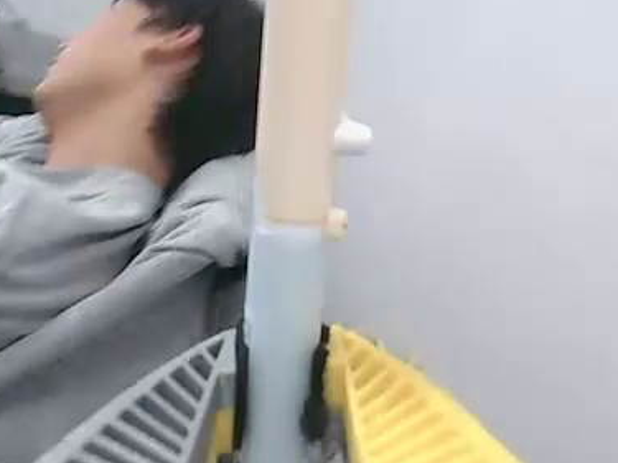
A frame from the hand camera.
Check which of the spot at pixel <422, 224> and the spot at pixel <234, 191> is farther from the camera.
The spot at pixel <422, 224>.
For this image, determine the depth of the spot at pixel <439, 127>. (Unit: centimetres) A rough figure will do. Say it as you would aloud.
One hundred nineteen centimetres.
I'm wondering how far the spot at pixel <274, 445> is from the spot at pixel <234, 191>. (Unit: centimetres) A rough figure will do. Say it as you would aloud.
Forty-nine centimetres.
